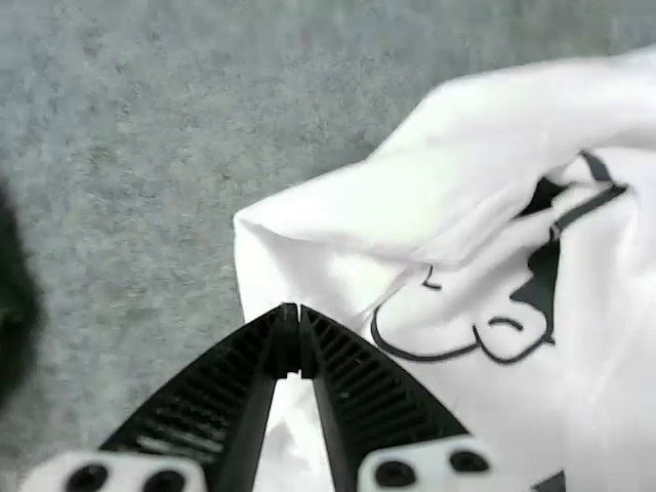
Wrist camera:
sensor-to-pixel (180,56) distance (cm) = 19.4
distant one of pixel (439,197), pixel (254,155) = pixel (254,155)
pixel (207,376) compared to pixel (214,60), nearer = pixel (207,376)
